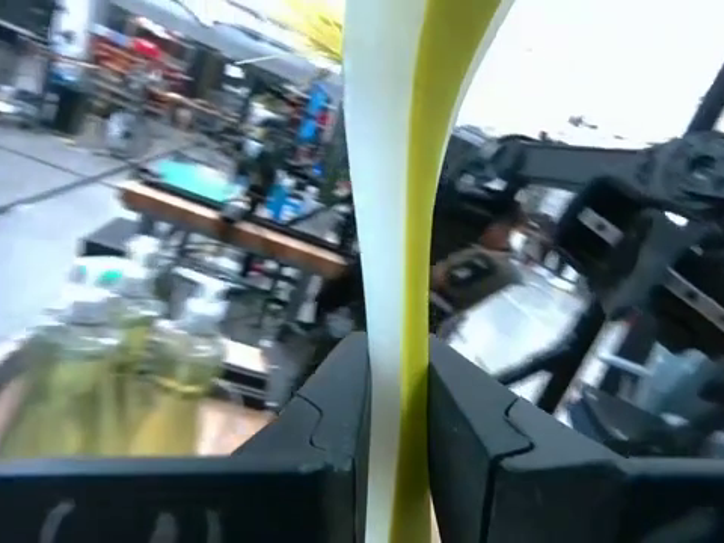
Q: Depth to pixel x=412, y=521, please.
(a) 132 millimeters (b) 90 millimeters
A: b
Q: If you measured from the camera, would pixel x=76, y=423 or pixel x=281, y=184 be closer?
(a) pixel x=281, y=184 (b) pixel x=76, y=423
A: b
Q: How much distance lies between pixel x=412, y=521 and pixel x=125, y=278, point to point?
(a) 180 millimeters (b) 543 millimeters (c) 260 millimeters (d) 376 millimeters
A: d
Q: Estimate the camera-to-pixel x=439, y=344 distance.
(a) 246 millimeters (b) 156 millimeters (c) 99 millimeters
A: c
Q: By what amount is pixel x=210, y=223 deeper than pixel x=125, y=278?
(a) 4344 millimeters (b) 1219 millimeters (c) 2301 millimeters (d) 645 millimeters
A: b
